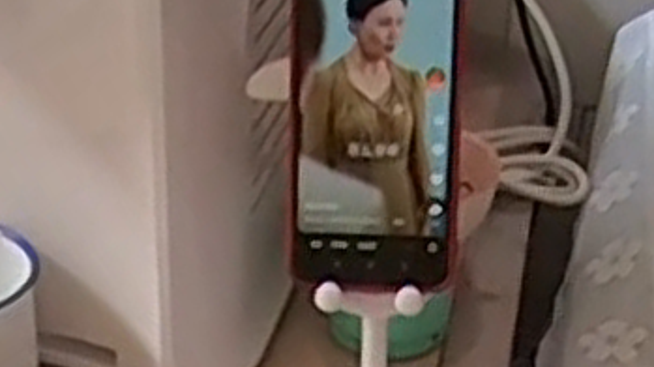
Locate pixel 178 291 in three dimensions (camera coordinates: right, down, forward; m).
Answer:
(-0.073, 0.053, 0.642)

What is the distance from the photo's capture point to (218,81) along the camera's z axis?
0.62 meters

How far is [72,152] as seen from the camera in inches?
24.50

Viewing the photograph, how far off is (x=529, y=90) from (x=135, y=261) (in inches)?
19.17

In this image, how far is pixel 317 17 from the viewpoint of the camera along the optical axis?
579 millimetres

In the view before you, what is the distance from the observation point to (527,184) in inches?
35.16

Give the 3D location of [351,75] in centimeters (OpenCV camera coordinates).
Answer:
(1.1, -4.7, 57.9)

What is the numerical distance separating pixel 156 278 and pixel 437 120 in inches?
6.39

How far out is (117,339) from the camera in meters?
0.67

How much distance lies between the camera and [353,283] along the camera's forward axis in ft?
1.95

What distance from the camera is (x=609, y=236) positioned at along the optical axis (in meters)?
0.82

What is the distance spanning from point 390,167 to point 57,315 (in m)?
0.20

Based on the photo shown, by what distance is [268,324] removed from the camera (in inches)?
26.93

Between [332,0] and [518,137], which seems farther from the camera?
[518,137]

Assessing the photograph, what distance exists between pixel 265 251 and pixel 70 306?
0.338ft

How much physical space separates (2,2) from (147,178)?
0.10 metres

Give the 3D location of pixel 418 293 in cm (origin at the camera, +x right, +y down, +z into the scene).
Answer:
(4.1, 4.9, 58.0)

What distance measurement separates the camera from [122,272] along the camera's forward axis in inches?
25.35

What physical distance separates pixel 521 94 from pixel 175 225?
0.47 metres
